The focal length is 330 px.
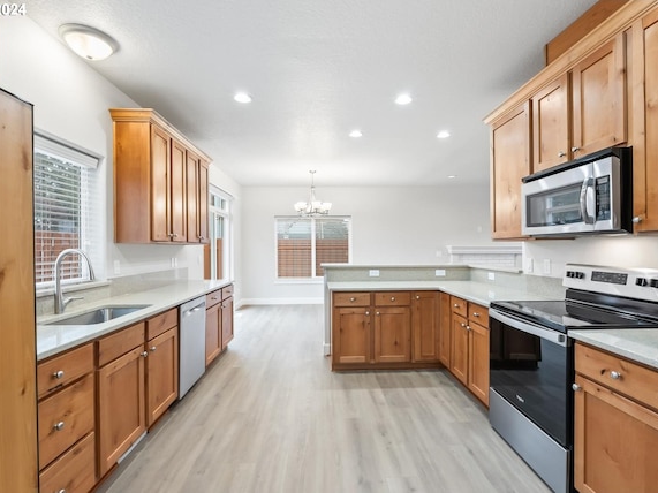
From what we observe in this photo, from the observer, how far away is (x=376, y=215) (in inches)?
304

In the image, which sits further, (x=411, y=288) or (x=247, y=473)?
(x=411, y=288)

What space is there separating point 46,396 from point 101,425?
0.47 metres

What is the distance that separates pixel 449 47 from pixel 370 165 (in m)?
3.41

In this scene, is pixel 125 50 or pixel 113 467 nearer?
pixel 113 467

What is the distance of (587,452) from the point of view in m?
1.50

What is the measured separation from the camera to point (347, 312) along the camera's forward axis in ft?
11.3

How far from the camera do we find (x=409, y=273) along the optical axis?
399 cm

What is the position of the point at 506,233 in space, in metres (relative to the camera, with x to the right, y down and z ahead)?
(1.46, -0.11, 2.63)

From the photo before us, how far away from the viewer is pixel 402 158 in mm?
5263

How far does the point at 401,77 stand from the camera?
8.87 ft

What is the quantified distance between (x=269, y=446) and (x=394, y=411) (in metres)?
1.02

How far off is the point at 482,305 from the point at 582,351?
3.20 ft

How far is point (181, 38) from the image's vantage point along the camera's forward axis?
223 cm

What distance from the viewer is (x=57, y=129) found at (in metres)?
2.31

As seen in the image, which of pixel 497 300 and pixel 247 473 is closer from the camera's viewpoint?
pixel 247 473

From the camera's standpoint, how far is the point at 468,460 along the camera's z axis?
1.99 m

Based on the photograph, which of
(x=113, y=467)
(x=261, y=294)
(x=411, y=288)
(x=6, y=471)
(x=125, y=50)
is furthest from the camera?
(x=261, y=294)

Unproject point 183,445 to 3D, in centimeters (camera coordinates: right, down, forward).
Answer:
(-96, 133, 224)

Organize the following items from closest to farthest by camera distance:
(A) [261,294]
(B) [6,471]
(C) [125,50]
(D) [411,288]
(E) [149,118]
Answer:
(B) [6,471]
(C) [125,50]
(E) [149,118]
(D) [411,288]
(A) [261,294]

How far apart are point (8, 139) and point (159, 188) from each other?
2018 millimetres

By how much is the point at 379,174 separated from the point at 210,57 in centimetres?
437

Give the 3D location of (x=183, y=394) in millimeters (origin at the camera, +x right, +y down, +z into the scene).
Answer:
(-1226, 1258, 2847)
